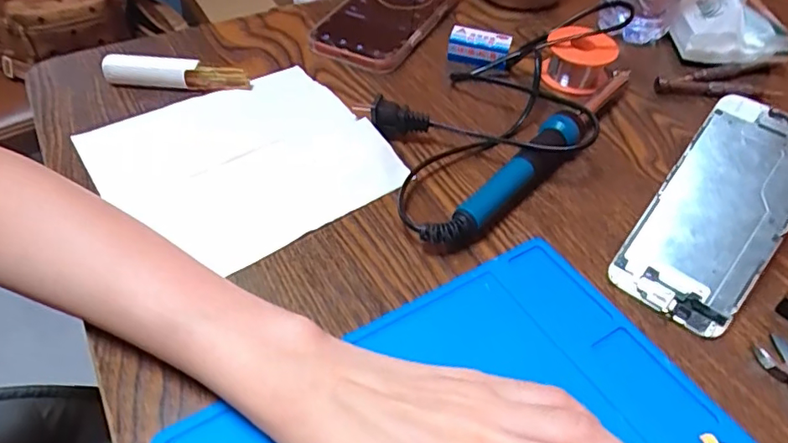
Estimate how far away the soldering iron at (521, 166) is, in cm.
37.0
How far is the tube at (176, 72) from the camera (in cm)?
41.2
